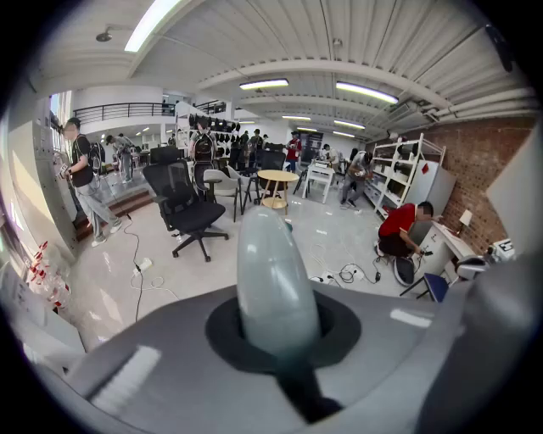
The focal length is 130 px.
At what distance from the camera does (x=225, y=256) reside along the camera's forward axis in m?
1.290

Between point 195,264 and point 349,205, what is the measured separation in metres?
3.462

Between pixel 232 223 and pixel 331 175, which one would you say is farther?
pixel 331 175

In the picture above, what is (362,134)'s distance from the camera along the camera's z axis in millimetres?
5035

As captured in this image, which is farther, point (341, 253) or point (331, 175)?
point (331, 175)

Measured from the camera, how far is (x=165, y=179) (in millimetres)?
1081

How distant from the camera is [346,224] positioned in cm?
219.5

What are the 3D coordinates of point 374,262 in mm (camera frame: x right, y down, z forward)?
(1343, 642, 1384)

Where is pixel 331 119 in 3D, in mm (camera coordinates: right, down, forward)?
(2469, -4069, 4472)

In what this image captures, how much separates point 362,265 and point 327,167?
230.5cm

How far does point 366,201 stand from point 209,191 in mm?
4330

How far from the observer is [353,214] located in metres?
2.575

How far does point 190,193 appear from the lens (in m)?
1.346

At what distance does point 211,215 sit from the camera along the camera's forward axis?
1148 millimetres

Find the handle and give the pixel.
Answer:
[277,280]

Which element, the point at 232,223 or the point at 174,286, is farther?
the point at 232,223

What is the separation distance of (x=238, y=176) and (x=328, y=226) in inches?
65.02

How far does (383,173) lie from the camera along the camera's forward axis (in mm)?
2766
